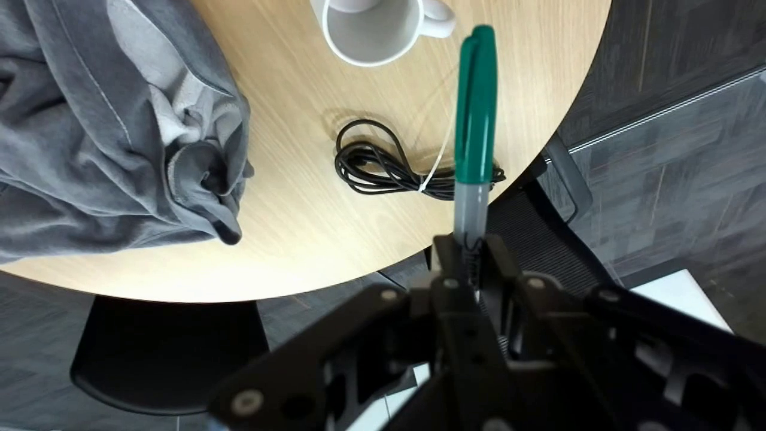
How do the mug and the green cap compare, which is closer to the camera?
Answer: the green cap
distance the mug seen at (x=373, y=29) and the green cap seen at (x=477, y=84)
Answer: 0.318 metres
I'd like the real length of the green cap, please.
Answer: 0.052 metres
